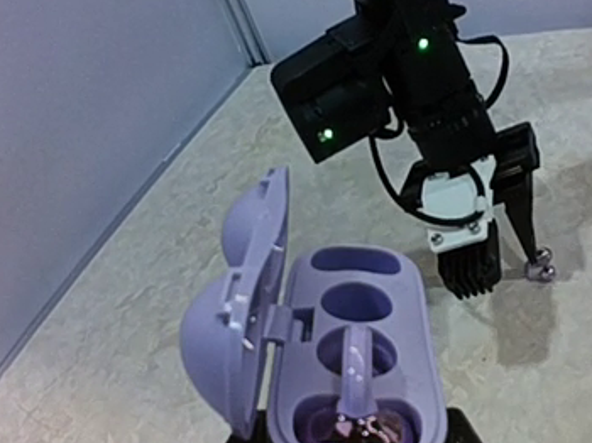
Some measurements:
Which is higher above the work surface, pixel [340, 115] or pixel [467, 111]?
Pixel [340, 115]

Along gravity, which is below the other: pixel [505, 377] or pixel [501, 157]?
Pixel [505, 377]

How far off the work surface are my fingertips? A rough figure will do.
27cm

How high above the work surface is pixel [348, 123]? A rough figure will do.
18cm

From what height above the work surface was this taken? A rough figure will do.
36cm

